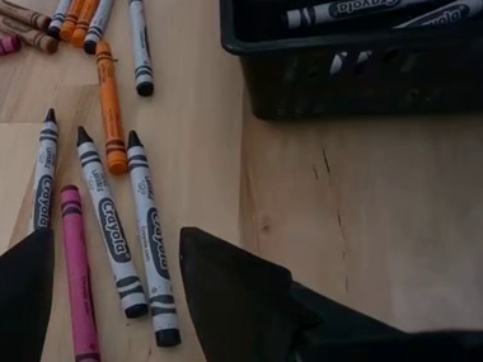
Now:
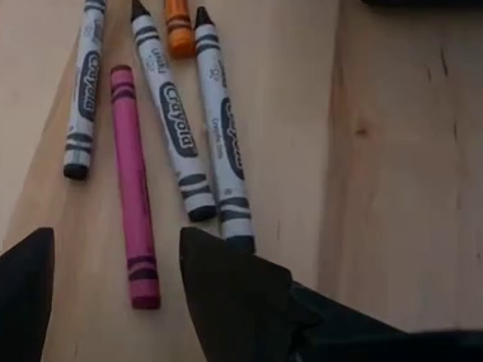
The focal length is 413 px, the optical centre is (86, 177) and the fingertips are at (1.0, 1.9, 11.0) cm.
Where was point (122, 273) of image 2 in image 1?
out of view
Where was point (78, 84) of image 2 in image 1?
[33, 204]
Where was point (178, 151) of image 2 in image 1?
[114, 257]
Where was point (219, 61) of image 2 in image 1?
[146, 177]
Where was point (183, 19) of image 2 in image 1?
[117, 143]
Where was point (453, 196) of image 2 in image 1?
[342, 279]
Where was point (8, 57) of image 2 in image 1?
out of view
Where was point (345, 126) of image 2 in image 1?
[252, 224]
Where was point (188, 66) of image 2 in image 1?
[125, 181]
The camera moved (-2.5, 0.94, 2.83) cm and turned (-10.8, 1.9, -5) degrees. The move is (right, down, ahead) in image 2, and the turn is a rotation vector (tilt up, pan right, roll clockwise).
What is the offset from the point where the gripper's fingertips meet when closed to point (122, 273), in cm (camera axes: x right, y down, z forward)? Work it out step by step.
Same point in image 1: out of view, so can't triangulate
Depth by eye ≈ 12.4 cm
Right of the camera = (x - centre x) · depth / focal length = (122 - 86) · 12.4 / 413 = 1.1 cm
Down from the camera = (y - centre y) · depth / focal length = (273 - 177) · 12.4 / 413 = 2.9 cm
Offset = (right, down, depth) - fingertips = (1.1, 2.9, 12.4) - (1.0, 1.9, 11.0) = (0.1, 1.0, 1.4) cm
Between the fingers? maybe
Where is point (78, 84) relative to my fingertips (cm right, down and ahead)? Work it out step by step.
Same point in image 1: (33, 204)
Lens distortion: small
Corrected for the turn = (33, 204) rotated by (10.8, -1.9, 5) degrees = (20, 120)
Shift in x = 20 - 78 = -58 px
Pixels from centre = 20 - 86 = -66 px
Depth = (focal length · move right - pixels from centre · move ahead) / shift = (413 · (-2.5) - (-66) · 2.83) / (-58) = (-1032.5 - (-186.78)) / (-58) = -845.72 / (-58) = 14.6 cm
Right of the camera = (x - centre x) · depth / focal length = (78 - 86) · 14.6 / 413 = -0.3 cm
Down from the camera = (y - centre y) · depth / focal length = (84 - 177) · 14.6 / 413 = -3.3 cm
Offset = (right, down, depth) - fingertips = (-0.3, -3.3, 14.6) - (1.0, 1.9, 11.0) = (-1.3, -5.2, 3.6) cm
Between the fingers? no
